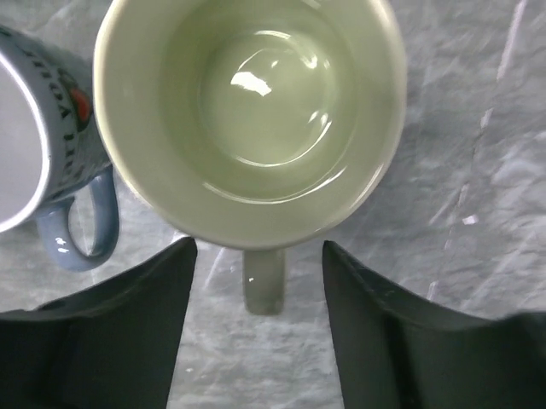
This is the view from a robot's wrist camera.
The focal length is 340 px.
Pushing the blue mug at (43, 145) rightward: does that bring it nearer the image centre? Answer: yes
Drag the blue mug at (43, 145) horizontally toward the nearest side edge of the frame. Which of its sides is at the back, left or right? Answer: right
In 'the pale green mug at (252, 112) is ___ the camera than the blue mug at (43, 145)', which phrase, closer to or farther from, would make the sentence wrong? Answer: closer to
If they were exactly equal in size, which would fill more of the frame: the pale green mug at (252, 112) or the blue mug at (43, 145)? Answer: the blue mug
